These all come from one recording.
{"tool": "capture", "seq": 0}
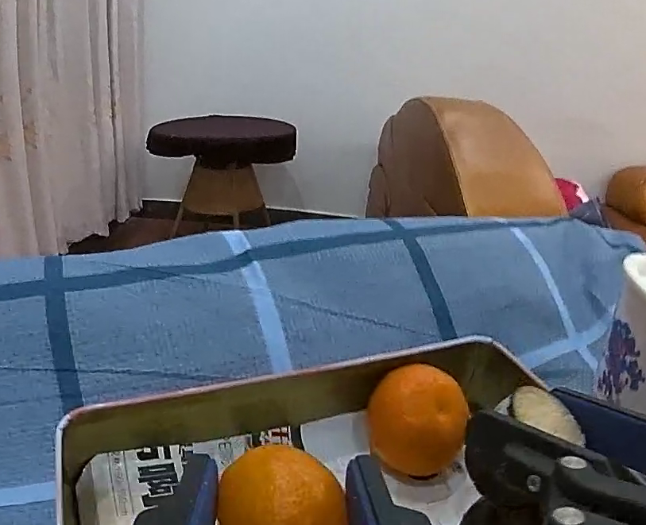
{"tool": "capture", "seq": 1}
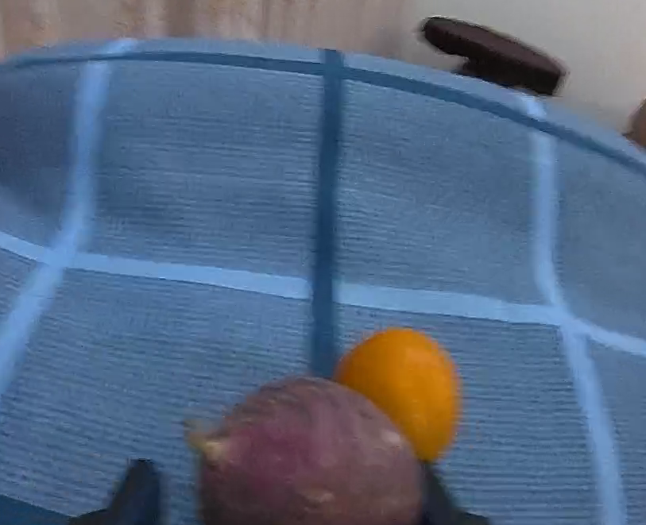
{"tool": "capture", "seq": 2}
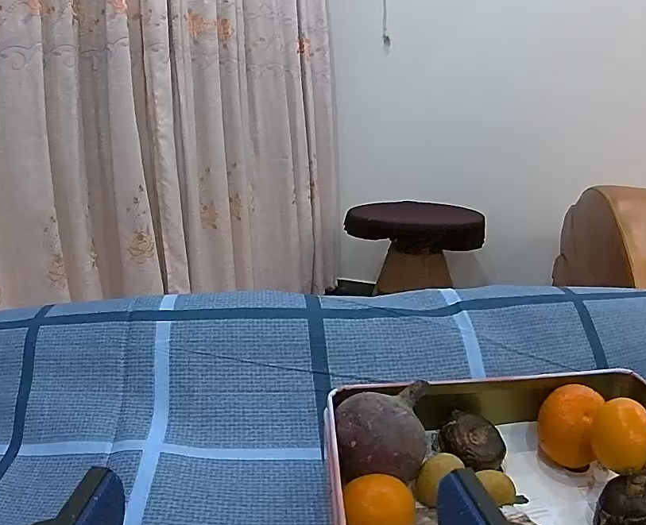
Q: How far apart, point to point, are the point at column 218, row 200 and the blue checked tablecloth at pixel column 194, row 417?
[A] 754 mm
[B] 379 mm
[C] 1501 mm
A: C
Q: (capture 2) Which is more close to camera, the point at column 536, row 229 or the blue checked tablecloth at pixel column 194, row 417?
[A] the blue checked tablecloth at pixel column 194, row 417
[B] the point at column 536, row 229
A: A
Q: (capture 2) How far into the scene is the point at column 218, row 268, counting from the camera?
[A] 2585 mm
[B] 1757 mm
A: B
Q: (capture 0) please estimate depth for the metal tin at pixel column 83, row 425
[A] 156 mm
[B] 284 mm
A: A
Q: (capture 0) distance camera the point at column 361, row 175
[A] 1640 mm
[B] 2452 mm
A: B
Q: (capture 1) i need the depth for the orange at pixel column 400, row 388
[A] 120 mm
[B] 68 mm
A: A
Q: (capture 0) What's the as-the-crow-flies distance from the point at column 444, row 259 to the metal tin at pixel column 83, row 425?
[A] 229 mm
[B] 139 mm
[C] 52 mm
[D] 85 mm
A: A
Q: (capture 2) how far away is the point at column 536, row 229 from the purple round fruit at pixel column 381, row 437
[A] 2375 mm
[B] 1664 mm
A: A
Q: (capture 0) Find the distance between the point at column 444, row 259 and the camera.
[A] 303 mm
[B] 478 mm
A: A
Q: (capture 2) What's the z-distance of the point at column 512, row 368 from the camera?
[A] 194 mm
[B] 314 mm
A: B
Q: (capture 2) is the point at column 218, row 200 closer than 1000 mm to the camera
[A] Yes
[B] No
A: B
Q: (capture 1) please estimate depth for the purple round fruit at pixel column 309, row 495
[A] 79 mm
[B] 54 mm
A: A
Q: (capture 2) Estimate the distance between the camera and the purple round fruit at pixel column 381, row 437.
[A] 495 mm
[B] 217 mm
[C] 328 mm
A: B
